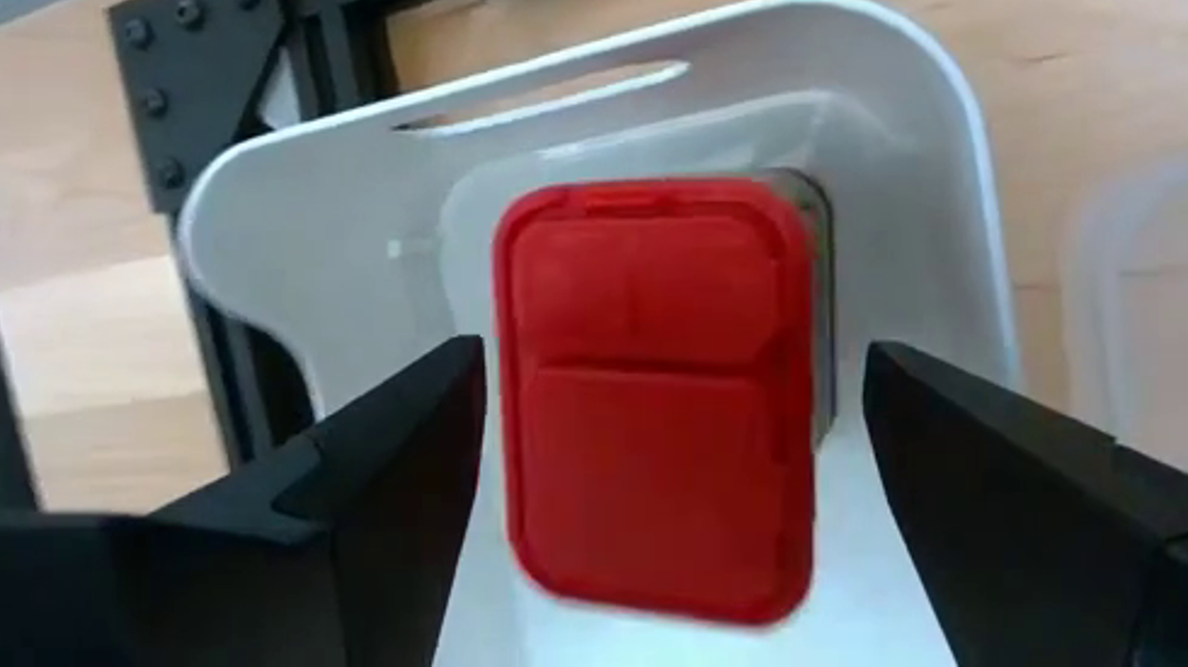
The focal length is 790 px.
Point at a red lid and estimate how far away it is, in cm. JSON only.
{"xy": [655, 270], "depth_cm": 11.8}
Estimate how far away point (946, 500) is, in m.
0.085
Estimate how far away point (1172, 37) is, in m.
0.163
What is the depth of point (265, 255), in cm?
17.9
